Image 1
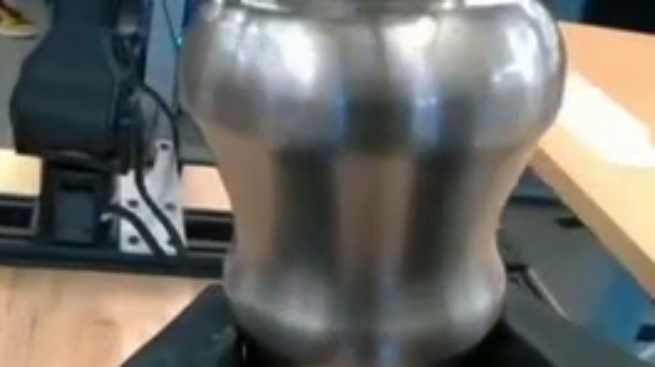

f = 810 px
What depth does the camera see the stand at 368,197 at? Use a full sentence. The distance between the lens and the stand at 368,197 is 7.6 cm.
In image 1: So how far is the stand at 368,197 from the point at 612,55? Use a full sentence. The stand at 368,197 and the point at 612,55 sit about 121.0 cm from each other.
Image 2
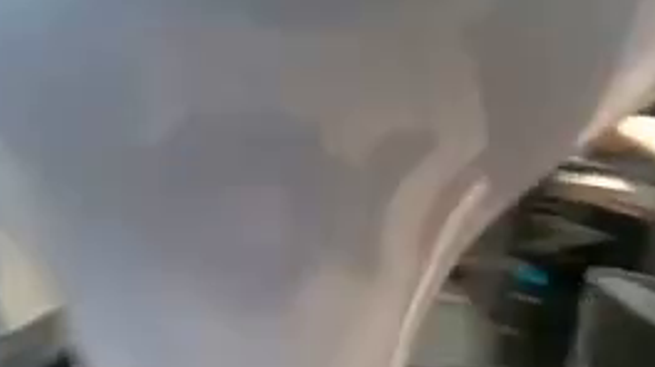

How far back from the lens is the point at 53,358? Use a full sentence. From the lens, the point at 53,358 is about 8.0 cm away.
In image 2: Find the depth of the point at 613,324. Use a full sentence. The point at 613,324 is at a depth of 9.9 cm.
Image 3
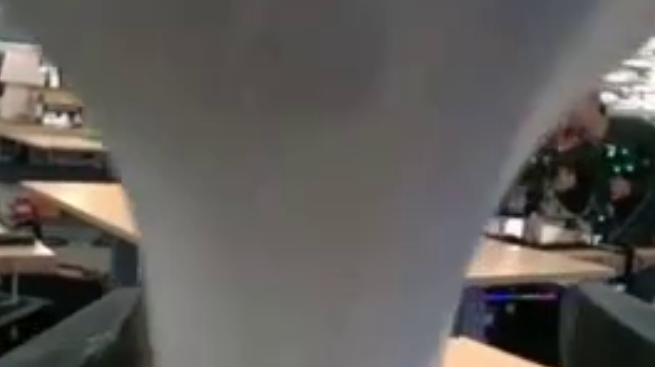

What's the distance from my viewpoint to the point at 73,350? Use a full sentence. Measured from the camera, the point at 73,350 is 8.0 cm away.
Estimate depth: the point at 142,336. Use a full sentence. Looking through the camera, the point at 142,336 is about 10.3 cm away.
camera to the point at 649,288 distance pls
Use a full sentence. From the viewpoint of this photo, the point at 649,288 is 319.7 cm away.
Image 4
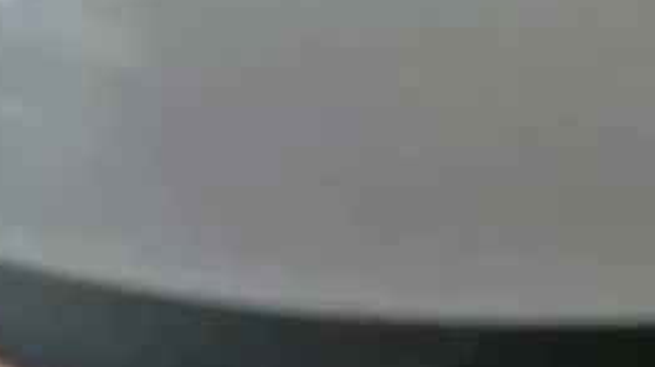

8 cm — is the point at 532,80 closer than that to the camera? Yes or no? no
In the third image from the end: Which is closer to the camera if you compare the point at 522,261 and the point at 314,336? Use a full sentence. Comparing the point at 522,261 with the point at 314,336, the nearer to the camera is the point at 314,336.
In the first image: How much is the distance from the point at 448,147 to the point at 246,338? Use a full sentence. A string stretched from the point at 448,147 to the point at 246,338 would measure 3.2 cm.
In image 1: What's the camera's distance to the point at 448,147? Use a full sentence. The point at 448,147 appears at a camera distance of 7.4 cm.
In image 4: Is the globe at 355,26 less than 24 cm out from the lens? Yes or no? yes
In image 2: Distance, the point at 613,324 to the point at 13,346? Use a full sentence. A straight line from the point at 613,324 to the point at 13,346 would be 7.0 cm long.
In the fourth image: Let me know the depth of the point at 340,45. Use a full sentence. The point at 340,45 sits 13.0 cm from the camera.
